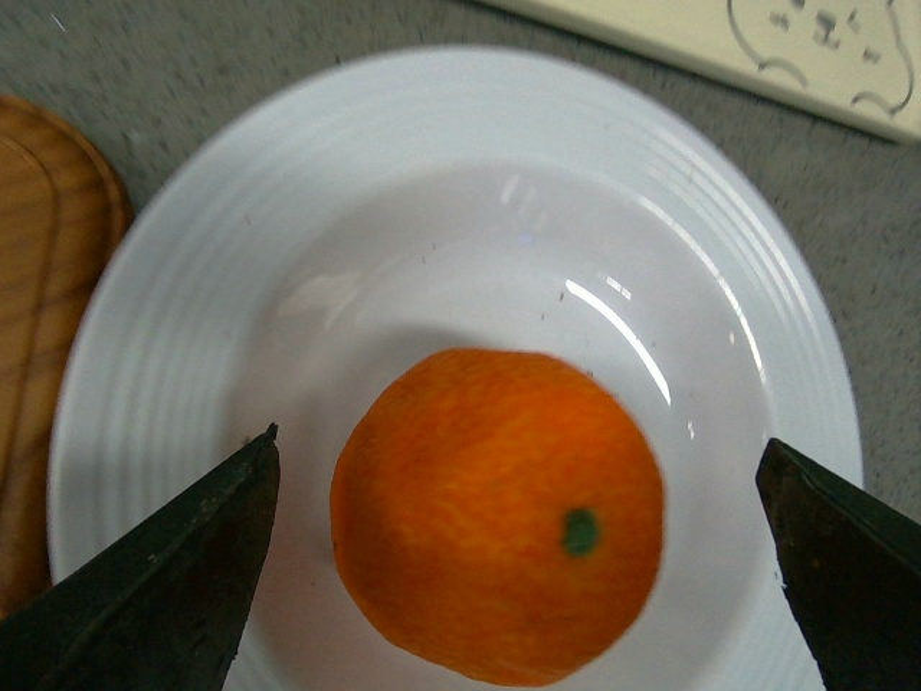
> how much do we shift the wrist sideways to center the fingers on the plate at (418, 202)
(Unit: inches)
0.8 inches left
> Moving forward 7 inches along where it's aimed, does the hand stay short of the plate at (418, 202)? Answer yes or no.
no
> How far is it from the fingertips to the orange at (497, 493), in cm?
around 0.9 centimetres
